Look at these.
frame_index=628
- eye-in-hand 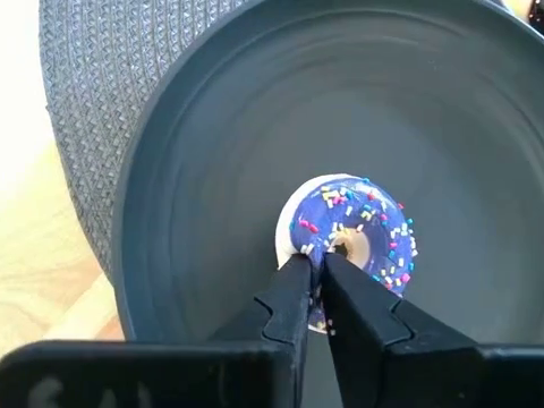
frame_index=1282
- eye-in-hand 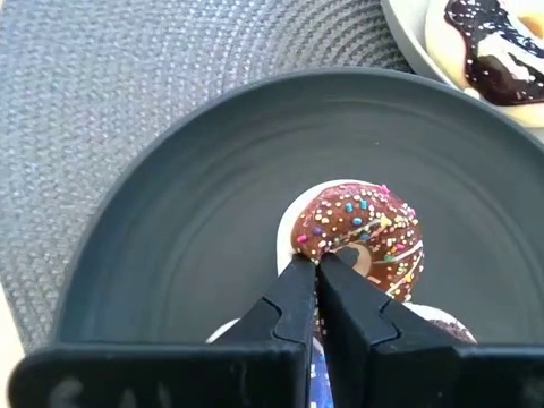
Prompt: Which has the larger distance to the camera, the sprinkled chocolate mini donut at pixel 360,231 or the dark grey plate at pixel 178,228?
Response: I think the dark grey plate.

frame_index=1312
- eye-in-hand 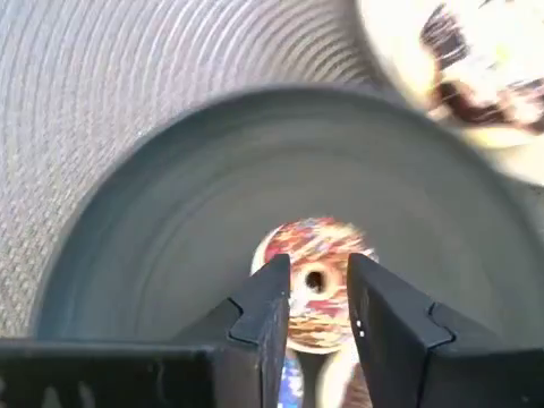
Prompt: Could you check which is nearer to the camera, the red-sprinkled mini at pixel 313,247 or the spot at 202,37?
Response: The red-sprinkled mini at pixel 313,247, I think.

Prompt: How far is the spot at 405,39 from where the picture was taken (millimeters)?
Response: Roughly 166 millimetres from the viewpoint.

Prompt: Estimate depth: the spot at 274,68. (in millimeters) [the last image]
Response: Estimated at 179 millimetres.

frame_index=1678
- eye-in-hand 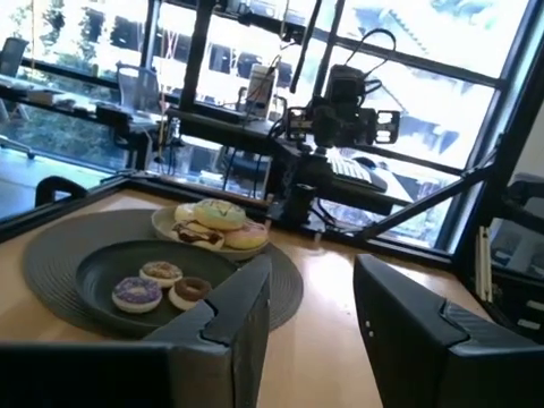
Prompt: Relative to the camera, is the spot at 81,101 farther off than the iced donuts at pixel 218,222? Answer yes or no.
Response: Yes

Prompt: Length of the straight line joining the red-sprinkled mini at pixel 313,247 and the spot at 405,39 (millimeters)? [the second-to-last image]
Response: The distance is about 107 millimetres.

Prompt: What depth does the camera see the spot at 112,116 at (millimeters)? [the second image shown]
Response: I'd say 159 millimetres.

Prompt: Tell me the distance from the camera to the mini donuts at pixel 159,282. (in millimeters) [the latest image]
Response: Depth: 422 millimetres.

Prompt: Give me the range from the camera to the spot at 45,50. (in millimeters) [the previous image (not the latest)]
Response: 166 millimetres from the camera.

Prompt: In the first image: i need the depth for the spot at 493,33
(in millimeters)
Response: Close to 150 millimetres.

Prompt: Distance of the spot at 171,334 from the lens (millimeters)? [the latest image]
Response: It's about 61 millimetres away.

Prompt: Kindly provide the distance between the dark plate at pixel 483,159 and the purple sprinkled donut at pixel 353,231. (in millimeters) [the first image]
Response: Around 87 millimetres, point to point.

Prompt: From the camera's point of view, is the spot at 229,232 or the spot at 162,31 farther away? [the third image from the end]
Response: The spot at 162,31 is the farther one.

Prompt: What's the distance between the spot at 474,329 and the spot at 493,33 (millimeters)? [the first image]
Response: ~122 millimetres

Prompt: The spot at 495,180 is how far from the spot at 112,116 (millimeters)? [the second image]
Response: About 162 millimetres apart.

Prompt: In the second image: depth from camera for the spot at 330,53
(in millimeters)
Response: 171 millimetres or so.

